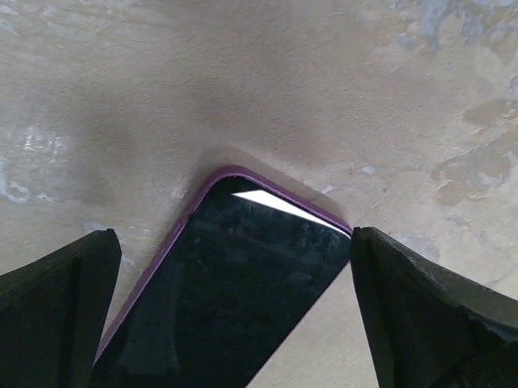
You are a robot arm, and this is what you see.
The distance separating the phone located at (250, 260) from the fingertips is 2.9 centimeters.
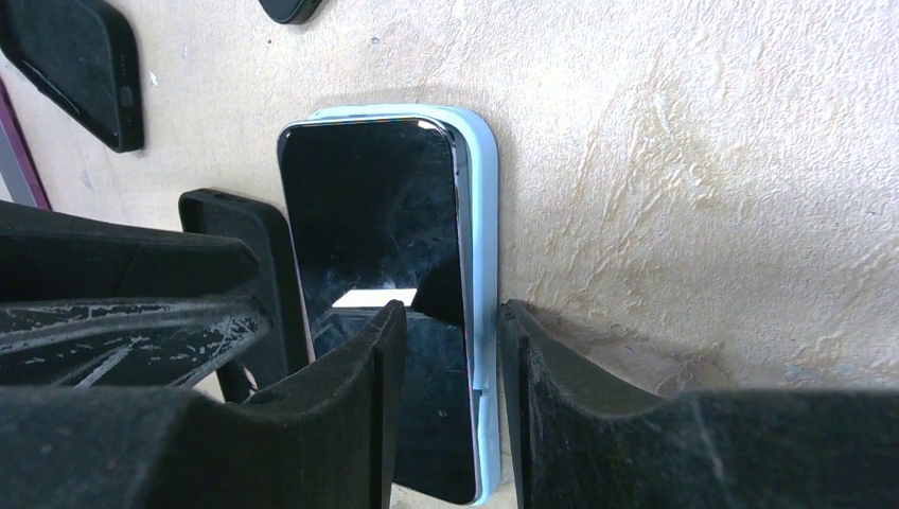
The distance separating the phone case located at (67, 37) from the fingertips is 28.2 centimeters.
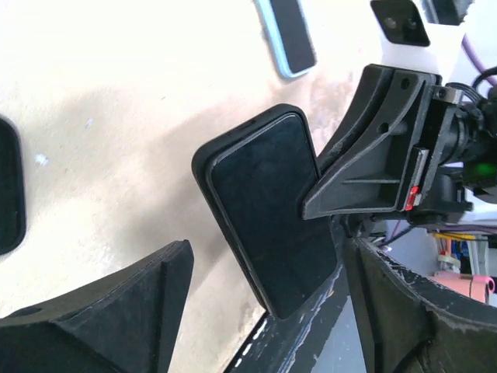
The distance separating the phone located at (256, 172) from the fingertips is 5.7 centimeters.
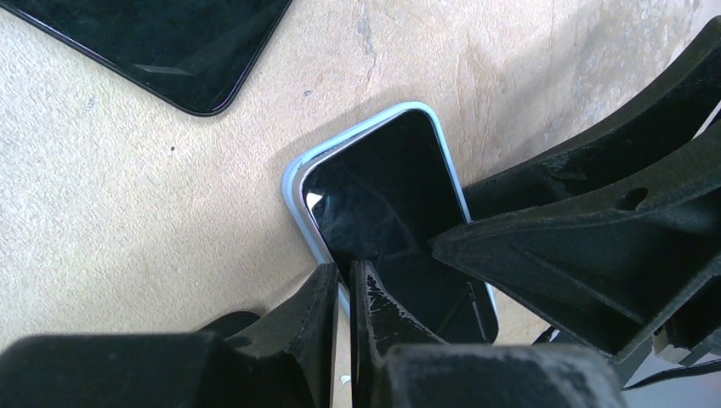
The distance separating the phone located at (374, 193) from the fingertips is 3.4 centimeters.
